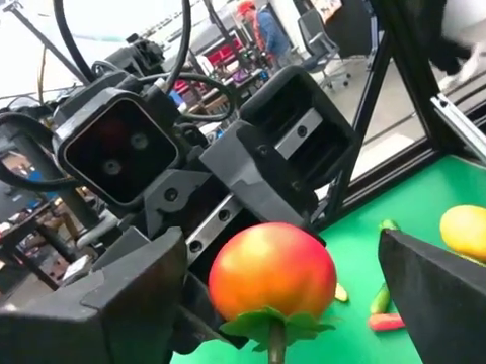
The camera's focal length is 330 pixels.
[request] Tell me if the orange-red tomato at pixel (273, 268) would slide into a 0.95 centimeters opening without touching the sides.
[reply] no
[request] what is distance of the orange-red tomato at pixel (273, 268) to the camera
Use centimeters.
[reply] 8.1 centimeters from the camera.
